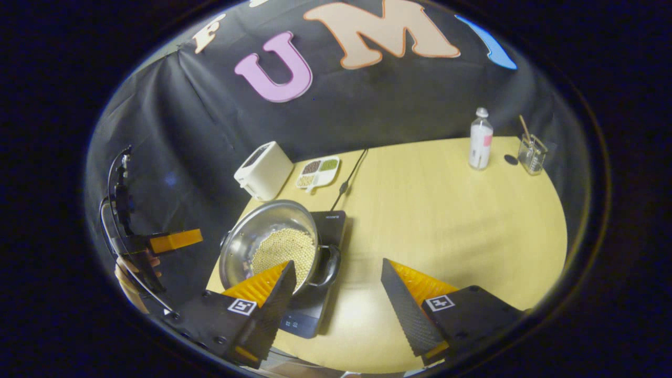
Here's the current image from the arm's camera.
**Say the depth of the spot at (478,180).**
Approximately 32.8 centimetres.

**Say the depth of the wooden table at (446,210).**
Approximately 32.4 centimetres.

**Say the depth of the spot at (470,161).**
Approximately 35.7 centimetres.

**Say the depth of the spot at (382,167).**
Approximately 51.5 centimetres.

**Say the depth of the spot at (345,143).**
Approximately 60.5 centimetres.

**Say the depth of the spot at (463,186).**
Approximately 34.1 centimetres.

